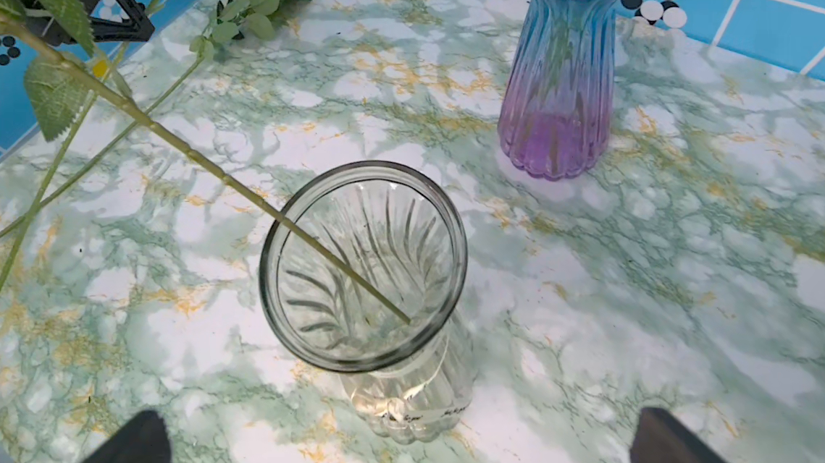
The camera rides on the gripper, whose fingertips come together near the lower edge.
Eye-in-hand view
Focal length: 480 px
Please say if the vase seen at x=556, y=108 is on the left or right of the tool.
right
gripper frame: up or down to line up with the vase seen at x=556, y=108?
down
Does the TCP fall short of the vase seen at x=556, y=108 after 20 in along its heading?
no
